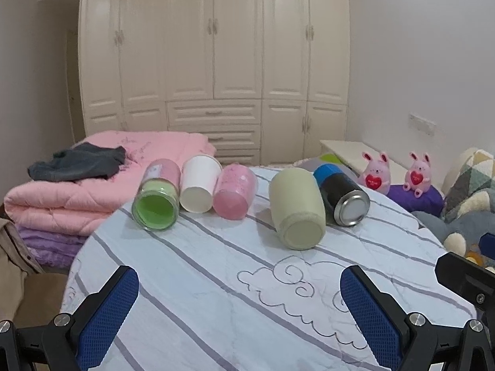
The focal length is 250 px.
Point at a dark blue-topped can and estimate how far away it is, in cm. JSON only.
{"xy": [347, 203], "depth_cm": 33.6}
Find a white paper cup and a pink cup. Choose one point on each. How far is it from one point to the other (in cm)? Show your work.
White paper cup: pixel (200, 174), depth ≈ 39.1 cm
Pink cup: pixel (235, 191), depth ≈ 35.6 cm
Difference across the image ≈ 6.3 cm
Depth difference = 39.1 - 35.6 = 3.5 cm
Straight-line distance = sqrt(difference across the image^2 + depth difference^2) = sqrt(6.3^2 + 3.5^2) = 7.2 cm
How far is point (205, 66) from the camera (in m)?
1.797
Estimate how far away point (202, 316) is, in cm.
22.0
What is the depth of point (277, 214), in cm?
32.3
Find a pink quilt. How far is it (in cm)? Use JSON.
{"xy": [65, 207], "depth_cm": 81.4}
